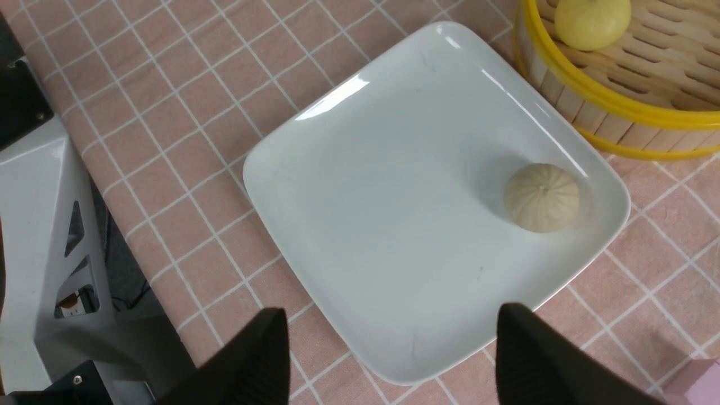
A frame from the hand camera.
The distance between the lens and the spot at pixel x=584, y=130 is 0.406m.
From the lens, the spot at pixel x=688, y=41 is about 0.408m away.
Relative to the camera, the spot at pixel x=18, y=336 sits at a depth of 0.551m.
The distance between the lens and the spot at pixel x=249, y=114 is 0.467m.
The spot at pixel x=23, y=384 sits 0.536m from the camera.
